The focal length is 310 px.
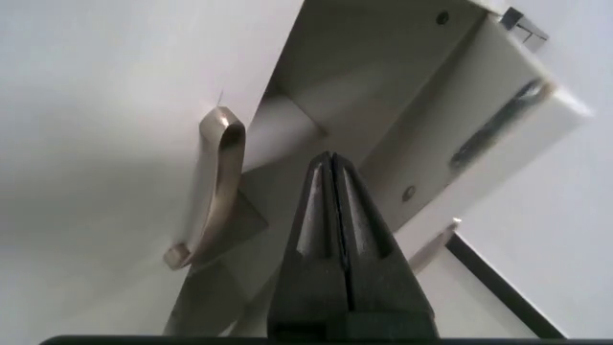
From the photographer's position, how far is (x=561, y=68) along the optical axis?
0.78 meters

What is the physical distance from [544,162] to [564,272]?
1.200 ft

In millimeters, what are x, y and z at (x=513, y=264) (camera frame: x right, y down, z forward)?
(705, 297, 1042)

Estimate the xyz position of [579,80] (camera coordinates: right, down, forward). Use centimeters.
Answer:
(70.9, -24.4, 79.6)

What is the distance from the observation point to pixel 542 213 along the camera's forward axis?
0.98 metres

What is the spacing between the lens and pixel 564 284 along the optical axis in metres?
0.98

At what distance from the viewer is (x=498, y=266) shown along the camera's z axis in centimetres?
107.5

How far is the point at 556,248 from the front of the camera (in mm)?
987

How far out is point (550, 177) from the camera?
36.93 inches

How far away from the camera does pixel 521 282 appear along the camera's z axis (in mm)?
1031

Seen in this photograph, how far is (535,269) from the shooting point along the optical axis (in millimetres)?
1016

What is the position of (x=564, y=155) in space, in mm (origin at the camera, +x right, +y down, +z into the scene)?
(757, -58, 900)

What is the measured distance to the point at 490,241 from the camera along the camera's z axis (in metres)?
1.05

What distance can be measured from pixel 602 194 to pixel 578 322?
0.43 m
